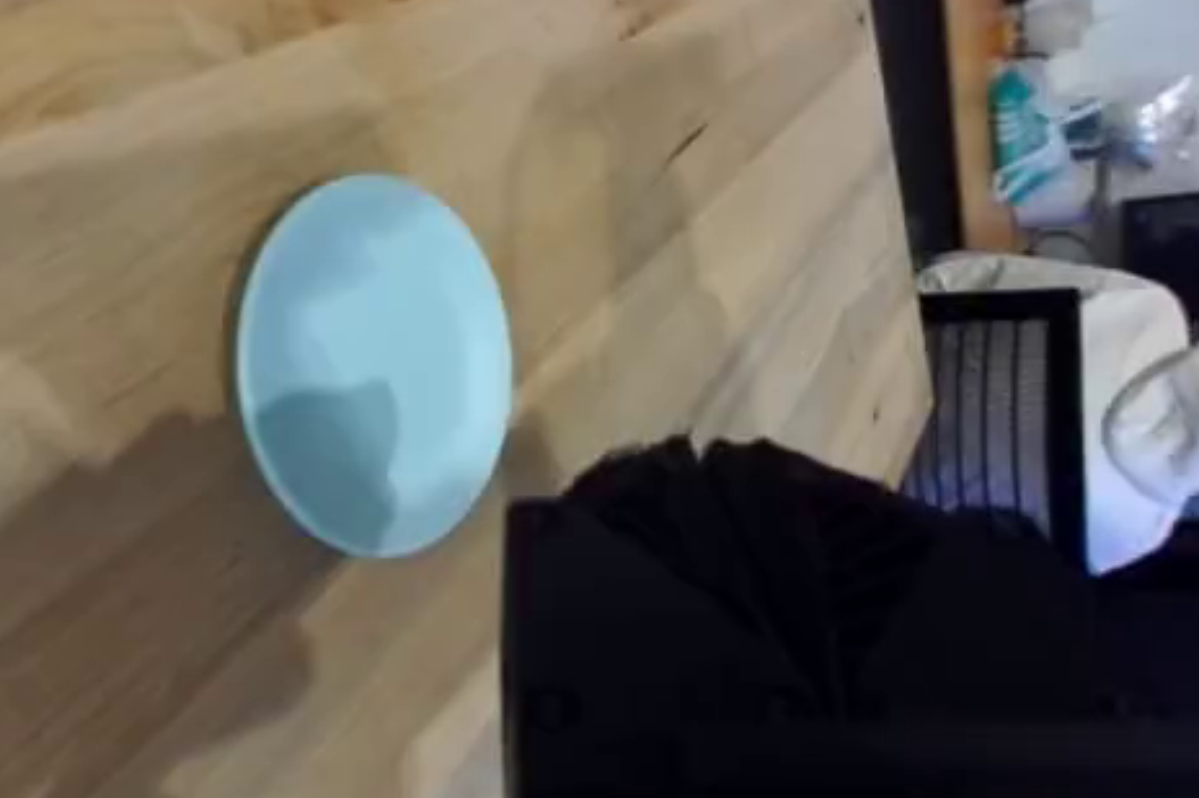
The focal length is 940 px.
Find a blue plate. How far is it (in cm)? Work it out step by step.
Location: (373, 318)
Endpoints: (361, 176), (387, 557)
Size in pixels = √((387 - 361)² + (557 - 176)²) = 382 px
Actual size ≈ 11.2 cm
Distance from the camera = focal length × actual size / size in pixels = 940 × 11.2 / 382 = 27.6 cm
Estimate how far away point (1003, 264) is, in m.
1.54
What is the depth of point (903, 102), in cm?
164.3
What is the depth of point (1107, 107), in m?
1.92
